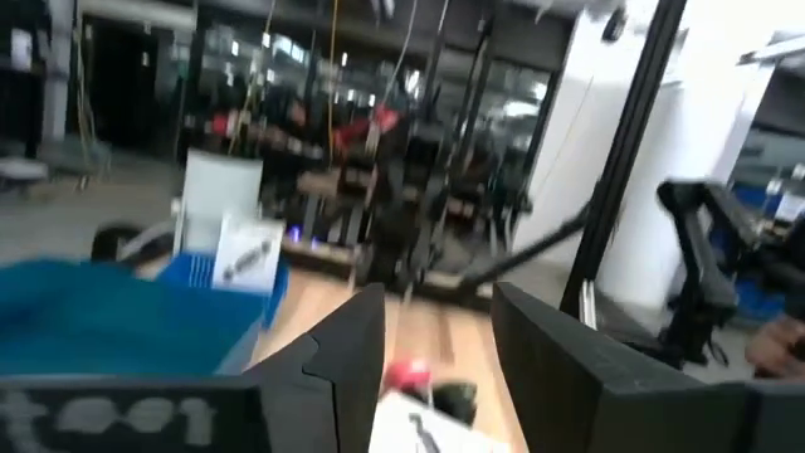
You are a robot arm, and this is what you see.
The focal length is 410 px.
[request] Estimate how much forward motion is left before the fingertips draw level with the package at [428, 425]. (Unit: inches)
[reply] 6.7 inches.
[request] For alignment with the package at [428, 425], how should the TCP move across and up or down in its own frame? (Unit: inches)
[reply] 0.3 inches right, 8.5 inches down.
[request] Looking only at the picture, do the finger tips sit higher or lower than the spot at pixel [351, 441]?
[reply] Higher.
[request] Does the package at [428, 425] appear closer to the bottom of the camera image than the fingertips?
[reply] Yes.
